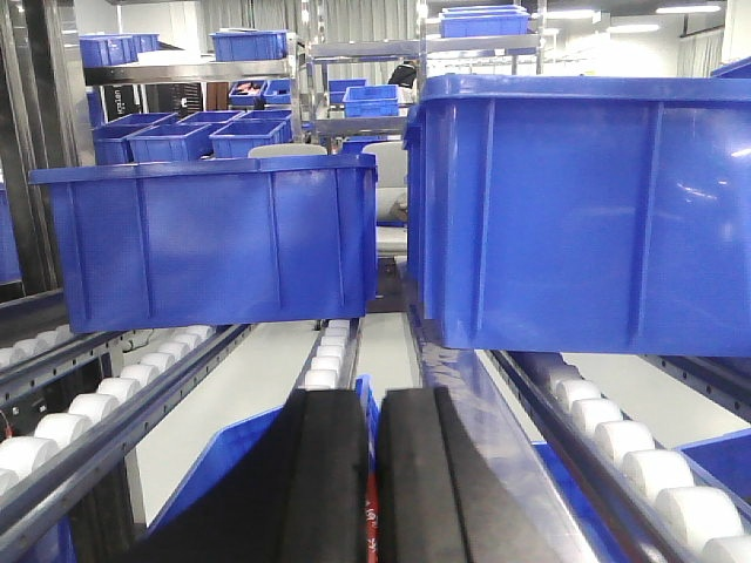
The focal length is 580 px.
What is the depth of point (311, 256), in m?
0.602
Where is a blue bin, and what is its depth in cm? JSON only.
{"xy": [220, 241], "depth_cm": 60.3}
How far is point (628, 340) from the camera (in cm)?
39.6
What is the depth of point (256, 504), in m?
0.075
